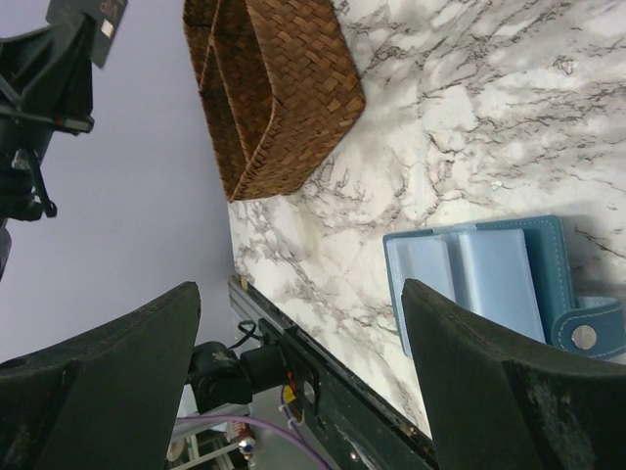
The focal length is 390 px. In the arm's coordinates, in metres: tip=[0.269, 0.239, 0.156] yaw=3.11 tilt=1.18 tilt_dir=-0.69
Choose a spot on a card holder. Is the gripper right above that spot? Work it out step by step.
Card holder: pixel (581, 325)
Where the gripper would land: (507, 244)
Gap right in the picture ≈ 0.044 m
Gap up in the picture ≈ -0.027 m
Picture right, in the arm's axes = (cos(yaw), sin(yaw)) = (cos(3.11), sin(3.11)) = (-1.000, 0.032)
Picture up, in the arm's axes = (-sin(yaw), cos(yaw)) = (-0.032, -1.000)
Move = gap right · picture right + gap up · picture up = 0.044 · (-1.000, 0.032) + (-0.027) · (-0.032, -1.000) = (-0.043, 0.028) m
Goal = tip + move = (0.269, 0.239) + (-0.043, 0.028) = (0.226, 0.267) m
Length of the move = √((-0.043)² + 0.028²) = 0.051 m
Lined up (within 0.02 m)? 0.051 ≥ 0.02, so no
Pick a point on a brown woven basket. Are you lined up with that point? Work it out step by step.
Brown woven basket: pixel (281, 93)
Where the gripper would land: (507, 244)
Gap right in the picture ≈ -0.151 m
Gap up in the picture ≈ 0.086 m
Picture right, in the arm's axes = (cos(yaw), sin(yaw)) = (cos(3.11), sin(3.11)) = (-1.000, 0.032)
Picture up, in the arm's axes = (-sin(yaw), cos(yaw)) = (-0.032, -1.000)
Move = gap right · picture right + gap up · picture up = -0.151 · (-1.000, 0.032) + 0.086 · (-0.032, -1.000) = (0.148, -0.091) m
Goal = tip + move = (0.269, 0.239) + (0.148, -0.091) = (0.417, 0.148) m
Length of the move = √(0.148² + (-0.091)²) = 0.174 m
Lined up (within 0.02 m)? 0.174 ≥ 0.02, so no
